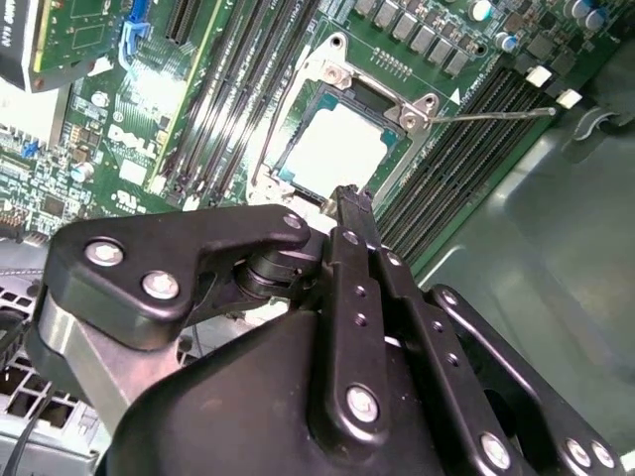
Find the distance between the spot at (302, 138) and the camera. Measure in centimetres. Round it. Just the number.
20
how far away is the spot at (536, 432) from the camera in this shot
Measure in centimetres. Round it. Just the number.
9
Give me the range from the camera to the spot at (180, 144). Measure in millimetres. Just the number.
208
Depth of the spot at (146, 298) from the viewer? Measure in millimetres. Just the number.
66
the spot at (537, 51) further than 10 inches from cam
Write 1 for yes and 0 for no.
0
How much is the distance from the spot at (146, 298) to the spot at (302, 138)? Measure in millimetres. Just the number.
152
